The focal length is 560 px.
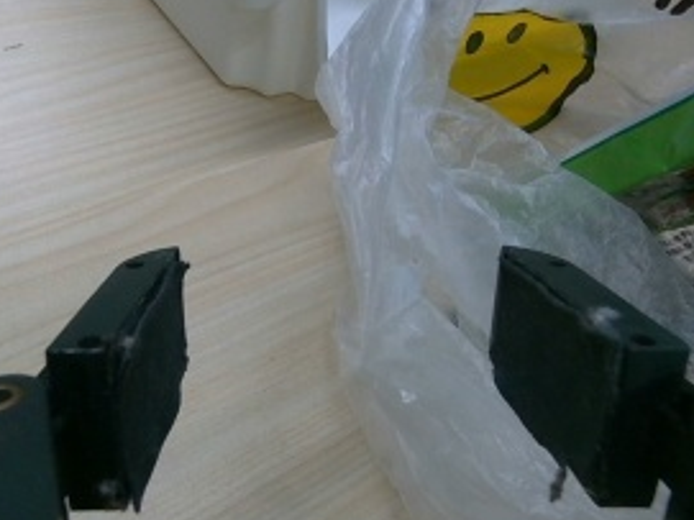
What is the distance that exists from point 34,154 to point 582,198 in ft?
0.671

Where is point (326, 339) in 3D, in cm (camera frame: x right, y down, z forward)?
(-0.8, 2.8, 19.6)

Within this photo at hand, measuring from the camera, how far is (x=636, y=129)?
16.3cm

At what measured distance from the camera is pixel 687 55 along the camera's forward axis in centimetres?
27.6

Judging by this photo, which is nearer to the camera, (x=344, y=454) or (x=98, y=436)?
(x=98, y=436)

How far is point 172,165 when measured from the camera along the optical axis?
0.232 metres

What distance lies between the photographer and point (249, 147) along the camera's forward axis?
25.1cm

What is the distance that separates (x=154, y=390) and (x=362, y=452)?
106 mm

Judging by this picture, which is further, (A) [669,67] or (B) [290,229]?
(A) [669,67]

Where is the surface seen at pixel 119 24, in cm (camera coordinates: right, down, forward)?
(-12.5, -12.9, 29.1)

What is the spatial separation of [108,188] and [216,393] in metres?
0.100

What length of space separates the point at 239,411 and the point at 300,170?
0.117 metres

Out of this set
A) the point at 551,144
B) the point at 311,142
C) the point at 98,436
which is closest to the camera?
the point at 98,436

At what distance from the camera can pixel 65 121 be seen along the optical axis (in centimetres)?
23.5

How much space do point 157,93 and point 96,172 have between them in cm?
6.1

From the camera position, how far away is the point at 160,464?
0.156 m

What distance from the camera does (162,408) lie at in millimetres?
85

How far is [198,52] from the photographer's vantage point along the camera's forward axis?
10.95 inches

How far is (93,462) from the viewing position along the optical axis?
0.068 meters

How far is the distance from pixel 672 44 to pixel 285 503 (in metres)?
0.270

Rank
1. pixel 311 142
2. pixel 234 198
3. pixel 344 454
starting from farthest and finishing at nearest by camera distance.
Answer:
pixel 311 142 → pixel 234 198 → pixel 344 454

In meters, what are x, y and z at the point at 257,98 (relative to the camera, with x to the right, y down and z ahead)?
(-0.045, -0.081, 0.275)

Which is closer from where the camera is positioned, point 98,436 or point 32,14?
point 98,436
